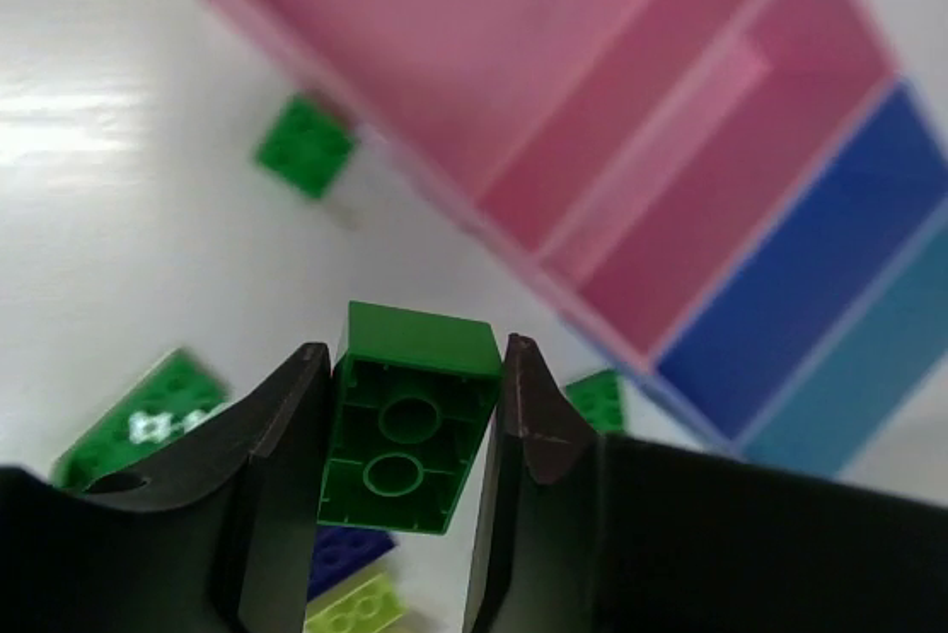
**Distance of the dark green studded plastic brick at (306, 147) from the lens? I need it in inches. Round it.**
10 inches.

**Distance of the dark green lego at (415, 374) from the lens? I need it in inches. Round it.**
5 inches.

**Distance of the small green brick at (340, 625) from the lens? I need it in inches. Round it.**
13 inches.

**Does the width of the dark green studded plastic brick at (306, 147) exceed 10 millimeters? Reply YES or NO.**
YES.

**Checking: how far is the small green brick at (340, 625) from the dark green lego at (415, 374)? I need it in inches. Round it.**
10 inches.

